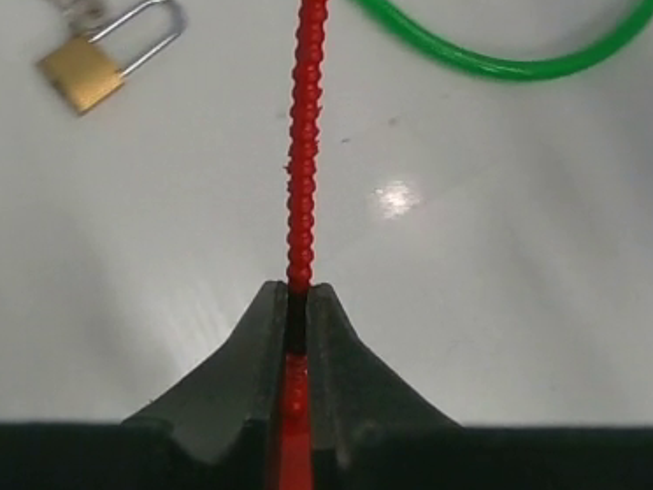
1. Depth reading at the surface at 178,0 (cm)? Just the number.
33.1
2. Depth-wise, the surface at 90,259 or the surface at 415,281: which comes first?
surface at 90,259
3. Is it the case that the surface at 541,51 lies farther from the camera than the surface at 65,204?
Yes.
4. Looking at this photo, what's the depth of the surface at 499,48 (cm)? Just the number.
39.3
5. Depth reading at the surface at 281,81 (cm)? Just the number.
34.5
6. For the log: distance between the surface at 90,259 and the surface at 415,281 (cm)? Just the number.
16.1
